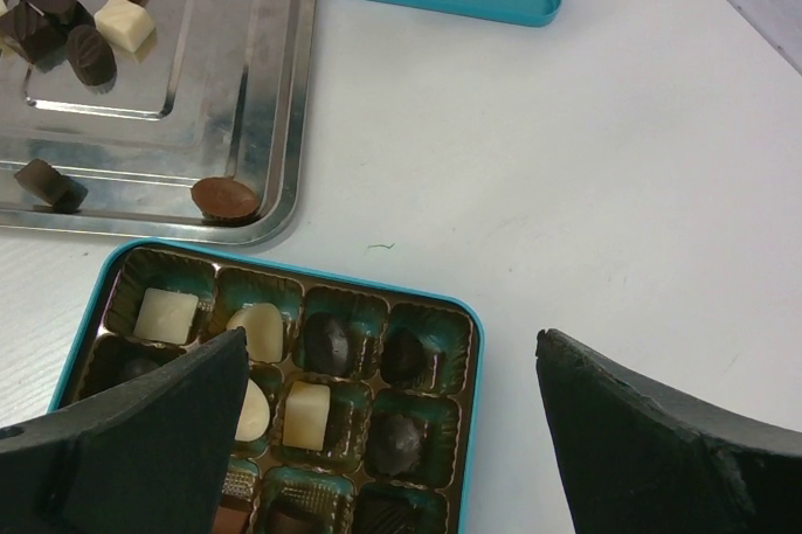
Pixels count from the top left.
<question>If this photo were cropped to just its right half, would most of the round brown disc survive the crop?</question>
<answer>no</answer>
<question>With columns numbered from the left edge, is the column shift that would bring the round brown disc to the centre positive or negative?</question>
<answer>positive</answer>
